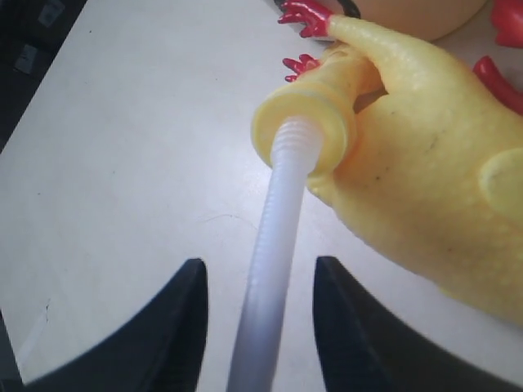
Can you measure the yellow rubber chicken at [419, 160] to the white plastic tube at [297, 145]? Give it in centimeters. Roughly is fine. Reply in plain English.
The distance is about 5 centimetres.

